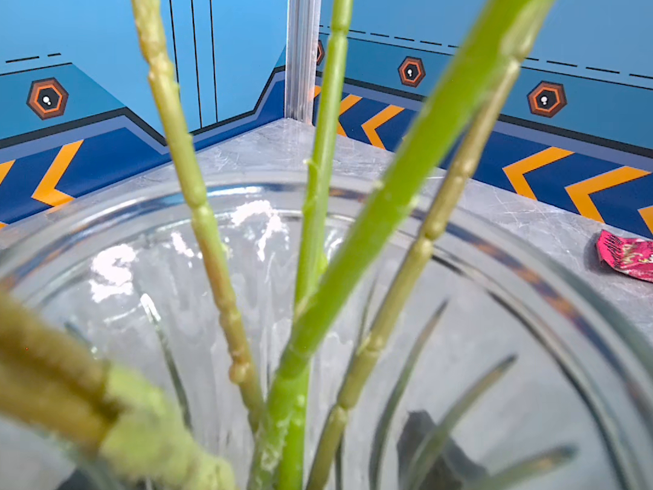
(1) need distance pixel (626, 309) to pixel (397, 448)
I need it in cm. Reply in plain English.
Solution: ~41.1 cm
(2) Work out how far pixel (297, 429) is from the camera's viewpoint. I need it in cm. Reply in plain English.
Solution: 6.7 cm from the camera.
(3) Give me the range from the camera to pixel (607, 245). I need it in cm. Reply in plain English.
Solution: It's 48.4 cm away.
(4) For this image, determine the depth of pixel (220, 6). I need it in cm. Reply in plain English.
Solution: It's roughly 58.0 cm from the lens.
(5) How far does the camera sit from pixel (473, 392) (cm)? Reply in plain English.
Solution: The camera is 9.8 cm from pixel (473, 392).
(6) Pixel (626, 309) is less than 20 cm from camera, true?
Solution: Nope
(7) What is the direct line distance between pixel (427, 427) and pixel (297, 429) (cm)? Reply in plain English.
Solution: Straight line: 4.5 cm.
